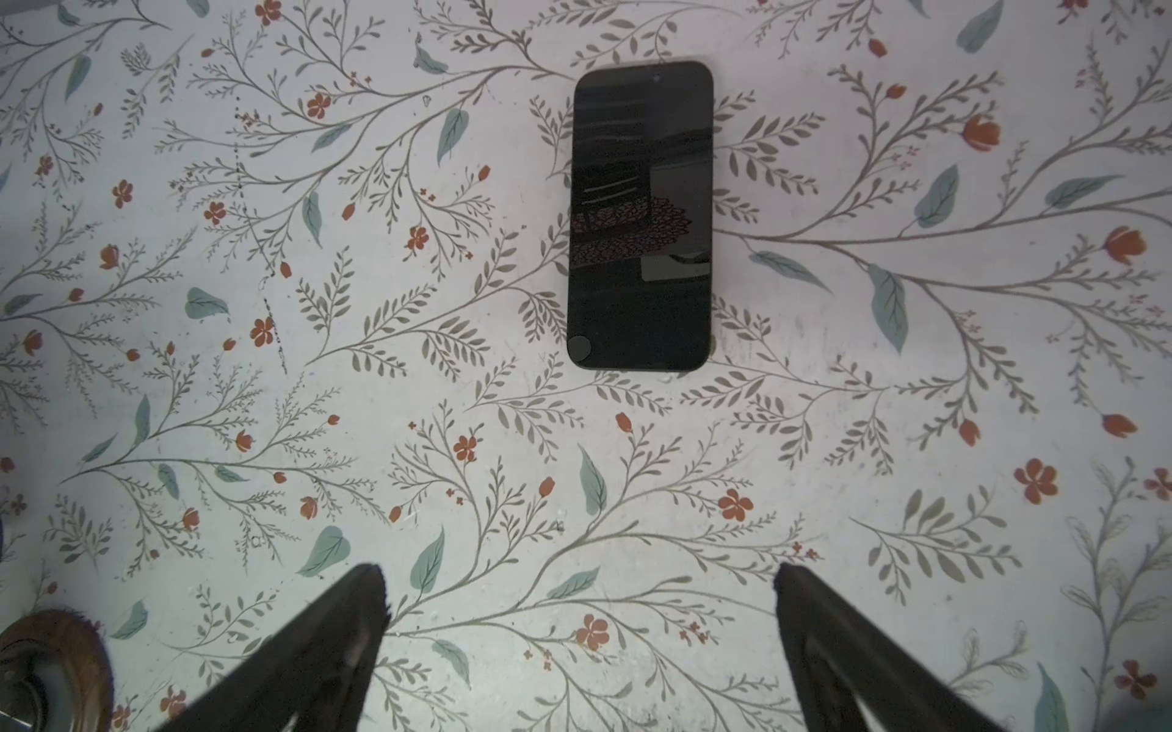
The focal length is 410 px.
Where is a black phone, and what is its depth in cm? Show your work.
Position in the image: (641, 169)
Edges: (637, 369), (644, 66)
Size in the image = sqrt((644 - 637)**2 + (369 - 66)**2) = 303 px
Real size ~ 14.9 cm
Distance from the camera = focal length * real size / size in the image = 410 * 14.9 / 303 = 20.2 cm
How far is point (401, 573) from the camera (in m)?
0.22
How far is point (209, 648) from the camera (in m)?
0.23
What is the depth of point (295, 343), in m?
0.24
